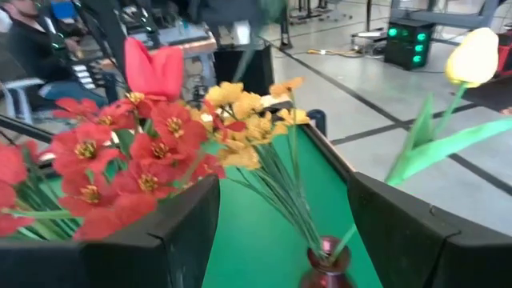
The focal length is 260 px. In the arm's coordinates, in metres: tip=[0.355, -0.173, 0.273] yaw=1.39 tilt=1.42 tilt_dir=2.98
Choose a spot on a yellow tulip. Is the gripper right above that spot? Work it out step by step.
Yellow tulip: pixel (472, 63)
Going straight down, the gripper lands: below the image
Offset right in the image ≈ 0.169 m
Offset up in the image ≈ 0.128 m
Image right, in the arm's axes = (cos(yaw), sin(yaw)) = (cos(1.39), sin(1.39)) = (0.180, 0.984)
Image up, in the arm's axes = (-sin(yaw), cos(yaw)) = (-0.984, 0.180)
Move = offset right · image right + offset up · image up = 0.169 · (0.180, 0.984) + 0.128 · (-0.984, 0.180) = (-0.096, 0.189) m
New position = tip + move = (0.355, -0.173) + (-0.096, 0.189) = (0.259, 0.016) m
Distance to move = √((-0.096)² + 0.189²) = 0.212 m
Lined up (within 0.02 m)? 0.212 ≥ 0.02, so no
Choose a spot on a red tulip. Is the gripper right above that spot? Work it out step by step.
Red tulip: pixel (154, 69)
Going straight down, the gripper lands: below the image
Offset right in the image ≈ -0.081 m
Offset up in the image ≈ 0.105 m
Image right, in the arm's axes = (cos(yaw), sin(yaw)) = (cos(1.39), sin(1.39)) = (0.180, 0.984)
Image up, in the arm's axes = (-sin(yaw), cos(yaw)) = (-0.984, 0.180)
Move = offset right · image right + offset up · image up = -0.081 · (0.180, 0.984) + 0.105 · (-0.984, 0.180) = (-0.118, -0.061) m
New position = tip + move = (0.355, -0.173) + (-0.118, -0.061) = (0.237, -0.234) m
Distance to move = √((-0.118)² + (-0.061)²) = 0.133 m
Lined up (within 0.02 m)? 0.133 ≥ 0.02, so no
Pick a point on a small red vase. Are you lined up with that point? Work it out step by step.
Small red vase: pixel (324, 276)
Going straight down, the gripper lands: below the image
Offset right in the image ≈ 0.043 m
Offset up in the image ≈ 0.085 m
Image right, in the arm's axes = (cos(yaw), sin(yaw)) = (cos(1.39), sin(1.39)) = (0.180, 0.984)
Image up, in the arm's axes = (-sin(yaw), cos(yaw)) = (-0.984, 0.180)
Move = offset right · image right + offset up · image up = 0.043 · (0.180, 0.984) + 0.085 · (-0.984, 0.180) = (-0.076, 0.058) m
New position = tip + move = (0.355, -0.173) + (-0.076, 0.058) = (0.279, -0.115) m
Distance to move = √((-0.076)² + 0.058²) = 0.096 m
Lined up (within 0.02 m)? 0.096 ≥ 0.02, so no
